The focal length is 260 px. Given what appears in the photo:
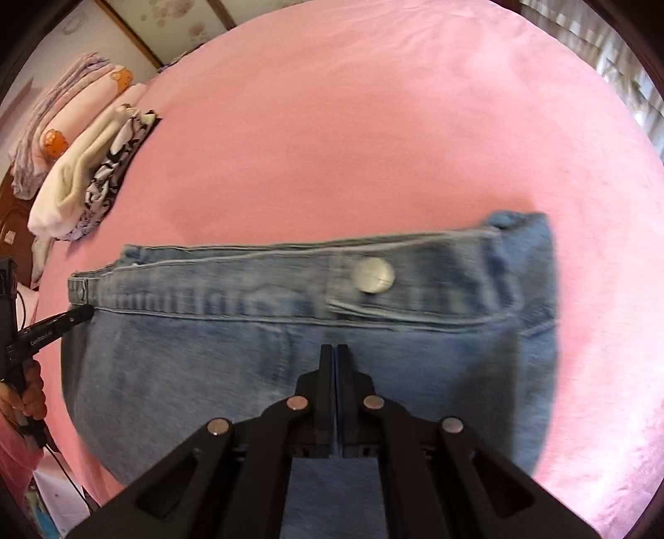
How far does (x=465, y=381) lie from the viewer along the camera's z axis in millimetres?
95

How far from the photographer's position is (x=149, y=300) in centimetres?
14.6

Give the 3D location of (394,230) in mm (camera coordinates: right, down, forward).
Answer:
(35, -30, 136)

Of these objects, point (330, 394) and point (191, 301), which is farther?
point (191, 301)

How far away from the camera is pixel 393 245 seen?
0.11 metres

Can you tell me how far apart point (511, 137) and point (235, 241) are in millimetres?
221

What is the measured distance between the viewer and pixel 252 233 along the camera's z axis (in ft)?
0.55

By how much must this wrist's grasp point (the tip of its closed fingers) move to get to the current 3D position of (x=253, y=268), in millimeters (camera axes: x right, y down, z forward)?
(-44, -45, 3)

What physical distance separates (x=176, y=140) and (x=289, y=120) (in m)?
0.22

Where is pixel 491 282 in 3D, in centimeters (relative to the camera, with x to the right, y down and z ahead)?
(7.0, -0.1, 9.6)

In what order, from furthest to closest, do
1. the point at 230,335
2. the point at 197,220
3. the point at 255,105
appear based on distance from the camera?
1. the point at 255,105
2. the point at 197,220
3. the point at 230,335

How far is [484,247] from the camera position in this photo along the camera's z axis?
0.10 meters

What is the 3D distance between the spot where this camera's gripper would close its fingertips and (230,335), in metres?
0.06

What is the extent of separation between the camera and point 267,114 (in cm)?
21.5

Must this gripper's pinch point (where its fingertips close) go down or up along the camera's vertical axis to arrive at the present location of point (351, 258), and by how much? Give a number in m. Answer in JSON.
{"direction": "up", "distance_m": 0.049}

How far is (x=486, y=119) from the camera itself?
14.1 cm

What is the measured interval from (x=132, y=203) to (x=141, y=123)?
0.860ft

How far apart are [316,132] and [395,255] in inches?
5.47

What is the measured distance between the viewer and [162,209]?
0.741ft

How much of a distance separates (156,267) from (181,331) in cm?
5.3

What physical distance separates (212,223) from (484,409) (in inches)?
8.56

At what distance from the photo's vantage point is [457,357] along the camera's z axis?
0.10 m

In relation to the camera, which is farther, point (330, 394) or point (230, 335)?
point (230, 335)

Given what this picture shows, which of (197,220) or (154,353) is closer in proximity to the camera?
(154,353)

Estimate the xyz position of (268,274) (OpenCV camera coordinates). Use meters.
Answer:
(-0.033, -0.005, 0.129)

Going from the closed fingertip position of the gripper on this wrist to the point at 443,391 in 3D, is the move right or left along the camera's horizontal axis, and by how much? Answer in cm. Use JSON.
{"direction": "right", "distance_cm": 4.8}

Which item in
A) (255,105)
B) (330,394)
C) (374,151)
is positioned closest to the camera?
(330,394)
